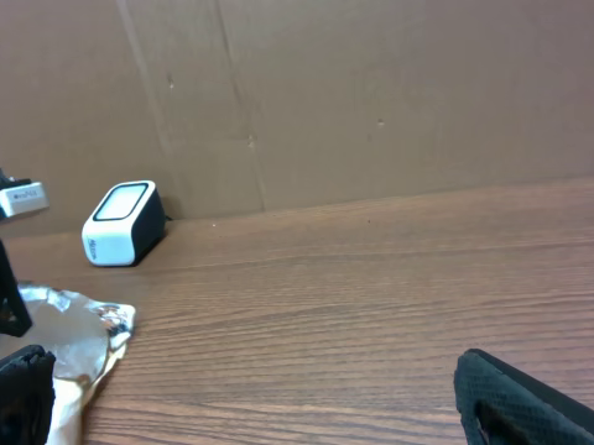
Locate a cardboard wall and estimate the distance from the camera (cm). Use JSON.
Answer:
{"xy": [366, 99], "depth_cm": 56.5}

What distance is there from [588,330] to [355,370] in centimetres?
18.5

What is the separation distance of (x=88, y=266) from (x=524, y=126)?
651 millimetres

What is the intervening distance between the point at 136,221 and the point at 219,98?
220mm

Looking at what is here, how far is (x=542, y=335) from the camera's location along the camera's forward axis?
338mm

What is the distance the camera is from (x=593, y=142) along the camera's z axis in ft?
1.81

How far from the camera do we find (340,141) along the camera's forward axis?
0.60 meters

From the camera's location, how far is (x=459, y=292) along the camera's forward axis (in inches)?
15.76

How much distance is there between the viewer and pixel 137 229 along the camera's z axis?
0.56m

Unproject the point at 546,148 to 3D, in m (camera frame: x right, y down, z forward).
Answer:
(0.332, -0.099, 0.564)

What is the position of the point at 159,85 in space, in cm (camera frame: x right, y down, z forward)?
(-21.1, -20.9, 59.5)

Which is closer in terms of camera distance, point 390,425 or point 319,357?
point 390,425

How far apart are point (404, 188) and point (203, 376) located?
0.41 meters

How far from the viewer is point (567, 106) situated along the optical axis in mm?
536

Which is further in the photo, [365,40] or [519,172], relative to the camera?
[519,172]

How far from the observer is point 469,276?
0.42 metres

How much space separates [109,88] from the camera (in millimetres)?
607

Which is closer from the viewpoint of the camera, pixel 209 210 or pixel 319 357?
pixel 319 357
